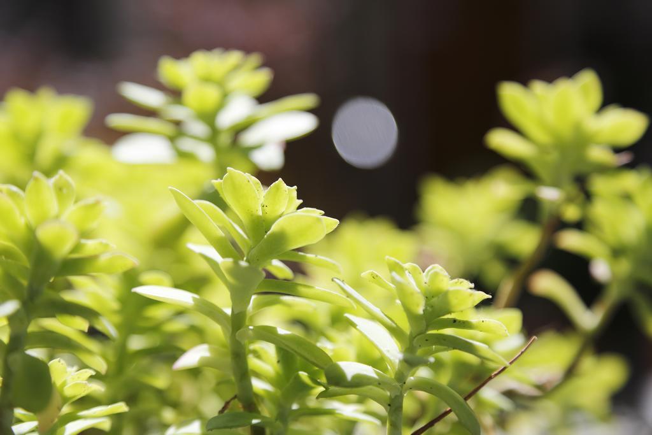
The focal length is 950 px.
- Which is larger in absolute terms, the rosette of leaves at pixel 212,113 or the green leaf at pixel 186,302?
= rosette of leaves
